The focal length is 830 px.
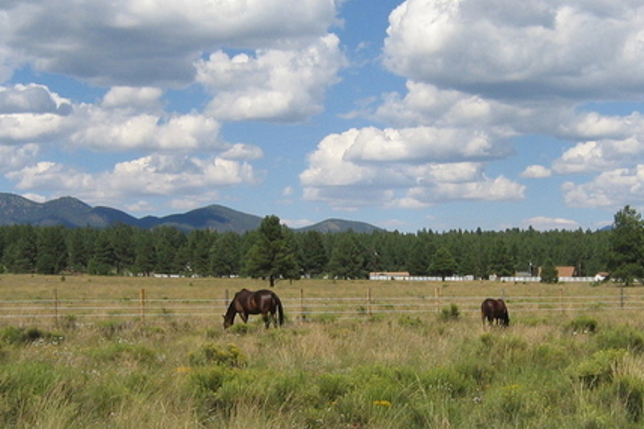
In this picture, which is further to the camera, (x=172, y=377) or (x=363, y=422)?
(x=172, y=377)

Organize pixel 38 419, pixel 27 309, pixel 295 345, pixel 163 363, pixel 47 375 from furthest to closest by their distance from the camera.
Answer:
pixel 27 309 > pixel 295 345 > pixel 163 363 > pixel 47 375 > pixel 38 419

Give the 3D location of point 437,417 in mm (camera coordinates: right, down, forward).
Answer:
(1143, 2032, 8403)

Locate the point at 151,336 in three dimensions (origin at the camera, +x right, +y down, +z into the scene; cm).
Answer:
(-461, 330, 2226)

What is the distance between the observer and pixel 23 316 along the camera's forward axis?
29047mm

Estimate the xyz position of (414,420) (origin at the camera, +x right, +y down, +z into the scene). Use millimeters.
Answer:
(965, 2167, 8823)

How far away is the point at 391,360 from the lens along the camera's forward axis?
13641 millimetres

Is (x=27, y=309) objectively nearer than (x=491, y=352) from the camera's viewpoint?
No

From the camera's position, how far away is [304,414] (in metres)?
8.73

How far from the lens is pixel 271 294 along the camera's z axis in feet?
82.9

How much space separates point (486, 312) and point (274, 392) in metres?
17.0

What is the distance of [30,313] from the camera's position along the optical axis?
3073cm

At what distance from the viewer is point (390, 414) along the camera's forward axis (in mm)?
8786

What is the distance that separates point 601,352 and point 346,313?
73.8 ft

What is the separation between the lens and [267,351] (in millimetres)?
16131

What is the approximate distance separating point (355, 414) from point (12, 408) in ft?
12.3

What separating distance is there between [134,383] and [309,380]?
2241 millimetres

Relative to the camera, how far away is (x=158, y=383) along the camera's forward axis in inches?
416

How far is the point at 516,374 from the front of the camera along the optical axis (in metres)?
12.0

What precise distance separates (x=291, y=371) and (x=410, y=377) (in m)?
1.83

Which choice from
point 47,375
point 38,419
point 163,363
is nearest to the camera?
point 38,419

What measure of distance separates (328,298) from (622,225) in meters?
47.6

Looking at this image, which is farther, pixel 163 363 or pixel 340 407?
pixel 163 363
